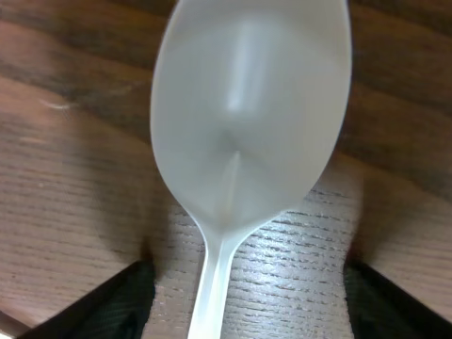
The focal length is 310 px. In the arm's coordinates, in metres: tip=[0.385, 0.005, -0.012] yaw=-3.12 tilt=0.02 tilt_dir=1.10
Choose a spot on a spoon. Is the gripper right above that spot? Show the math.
Spoon: at (254, 66)
Where the gripper would land: (242, 274)
Error right in the picture ~ 0.001 m
Error up in the picture ~ 0.064 m
Picture right, in the arm's axes = (cos(yaw), sin(yaw)) = (cos(-3.12), sin(-3.12)) = (-1.000, -0.022)
Picture up, in the arm's axes = (-sin(yaw), cos(yaw)) = (0.022, -1.000)
Move = error right * picture right + error up * picture up = 0.001 * (-1.000, -0.022) + 0.064 * (0.022, -1.000) = (0.000, -0.064) m
Goal = tip + move = (0.385, 0.005) + (0.000, -0.064) = (0.385, -0.059) m
Distance to move = sqrt(0.000**2 + (-0.064)**2) = 0.064 m
Lined up (within 0.02 m)? 0.064 >= 0.02, so no
